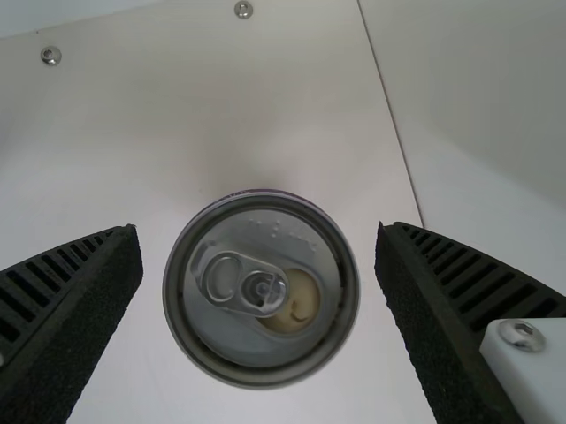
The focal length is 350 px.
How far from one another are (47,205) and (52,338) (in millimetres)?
206

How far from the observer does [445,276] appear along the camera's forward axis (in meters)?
0.086

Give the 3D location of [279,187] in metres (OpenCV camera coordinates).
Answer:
(-0.003, -0.017, 0.246)

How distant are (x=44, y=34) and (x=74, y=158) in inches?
3.53

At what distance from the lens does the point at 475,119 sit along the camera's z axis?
250 mm

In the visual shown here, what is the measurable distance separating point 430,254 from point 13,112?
27.8 centimetres

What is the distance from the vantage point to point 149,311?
238 millimetres

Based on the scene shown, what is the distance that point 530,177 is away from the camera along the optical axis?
0.823 ft

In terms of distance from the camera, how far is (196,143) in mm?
243

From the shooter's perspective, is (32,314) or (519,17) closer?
(32,314)

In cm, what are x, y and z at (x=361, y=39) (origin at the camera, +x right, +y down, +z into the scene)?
(5.7, -12.6, 25.3)

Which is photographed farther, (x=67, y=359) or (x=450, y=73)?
(x=450, y=73)

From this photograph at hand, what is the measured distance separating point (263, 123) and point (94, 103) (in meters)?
0.119

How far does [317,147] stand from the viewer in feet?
0.815

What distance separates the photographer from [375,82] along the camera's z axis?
252 millimetres

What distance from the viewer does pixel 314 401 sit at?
24.3cm
